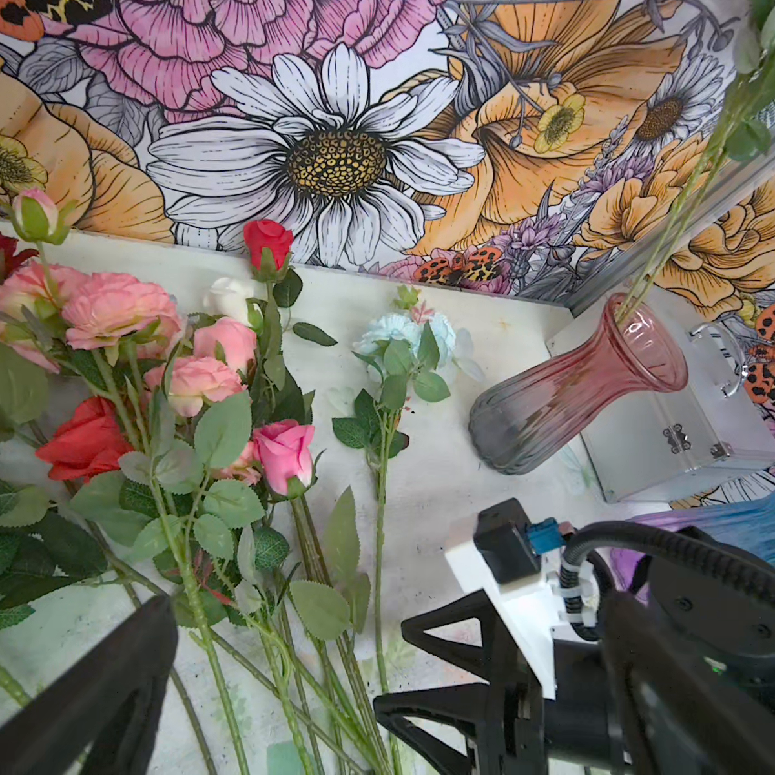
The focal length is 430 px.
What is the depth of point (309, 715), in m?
0.311
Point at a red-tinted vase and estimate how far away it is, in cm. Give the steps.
Position in the image: (539, 407)
Endpoints: (486, 463), (665, 329)
Apparent size = √((665 - 486)² + (463 - 329)²) = 224 px
Physical size ≈ 22.8 cm
Distance = focal length · physical size / apparent size = 430 · 22.8 / 224 = 43.8 cm
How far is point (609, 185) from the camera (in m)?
0.610
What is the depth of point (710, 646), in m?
0.188
